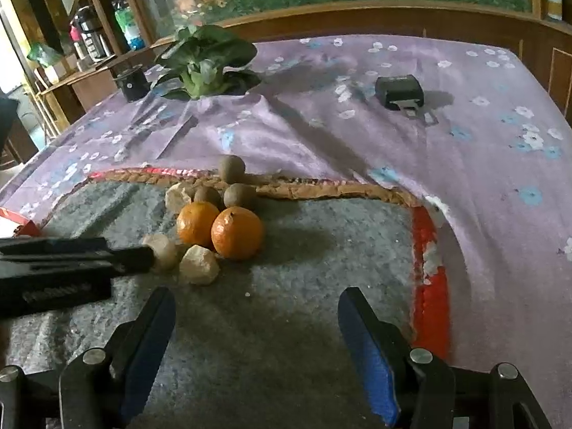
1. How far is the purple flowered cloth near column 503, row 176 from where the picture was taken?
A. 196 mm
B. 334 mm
A.
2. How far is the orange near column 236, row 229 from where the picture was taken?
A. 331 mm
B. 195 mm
B.
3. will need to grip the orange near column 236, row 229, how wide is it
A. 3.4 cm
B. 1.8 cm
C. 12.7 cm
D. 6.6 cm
A.
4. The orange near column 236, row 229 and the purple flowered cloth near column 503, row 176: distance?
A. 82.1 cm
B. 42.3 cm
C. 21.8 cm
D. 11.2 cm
C.
